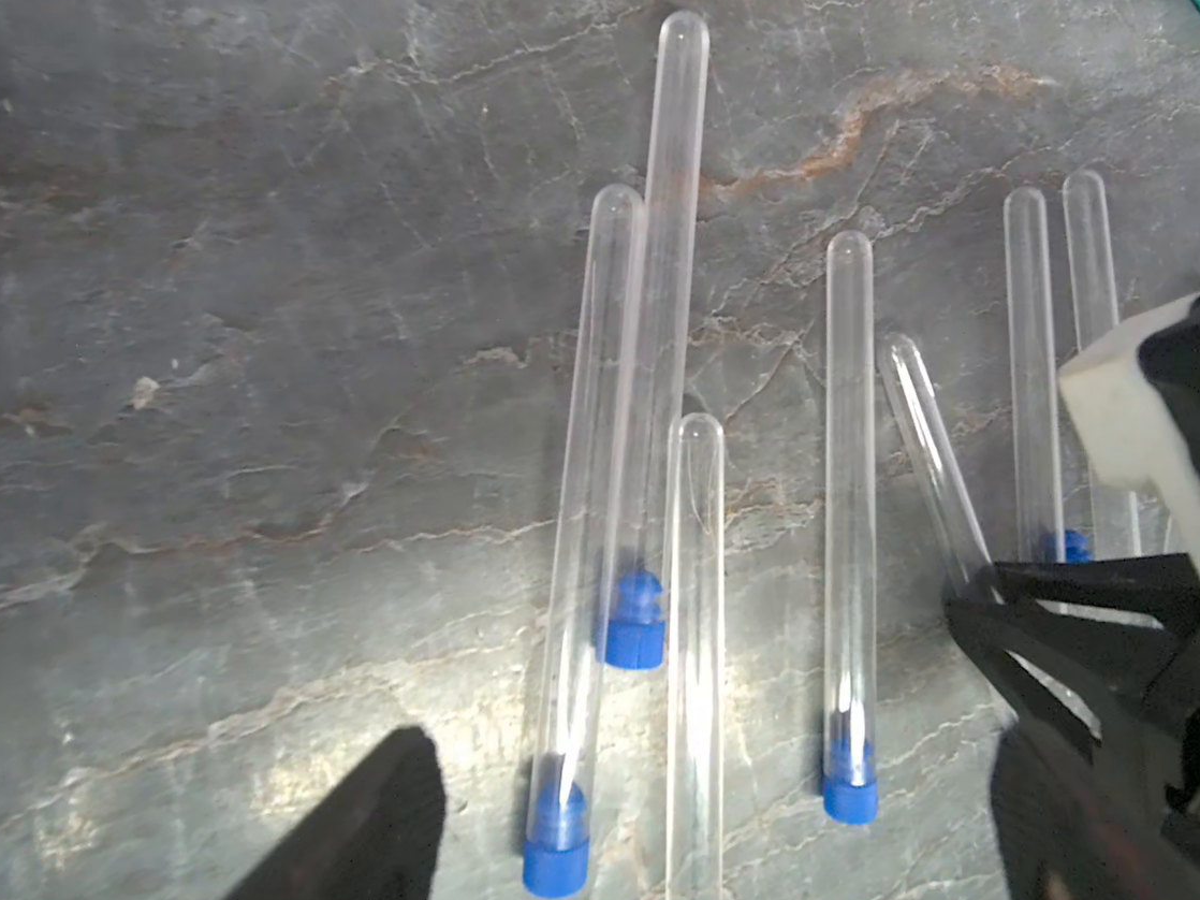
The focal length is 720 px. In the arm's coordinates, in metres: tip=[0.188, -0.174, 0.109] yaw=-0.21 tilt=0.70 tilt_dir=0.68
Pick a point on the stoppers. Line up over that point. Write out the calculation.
Stoppers: at (847, 792)
Where the gripper would land: (523, 602)
Offset right in the image ≈ 0.089 m
Offset up in the image ≈ -0.059 m
Image right, in the arm's axes = (cos(yaw), sin(yaw)) = (cos(-0.21), sin(-0.21)) = (0.978, -0.208)
Image up, in the arm's axes = (-sin(yaw), cos(yaw)) = (0.208, 0.978)
Move = offset right · image right + offset up · image up = 0.089 · (0.978, -0.208) + (-0.059) · (0.208, 0.978) = (0.075, -0.076) m
Target = tip + move = (0.188, -0.174) + (0.075, -0.076) = (0.263, -0.250) m
Length of the move = √(0.075² + (-0.076)²) = 0.107 m
Lined up before moving (within 0.02 m)? 0.107 ≥ 0.02, so no
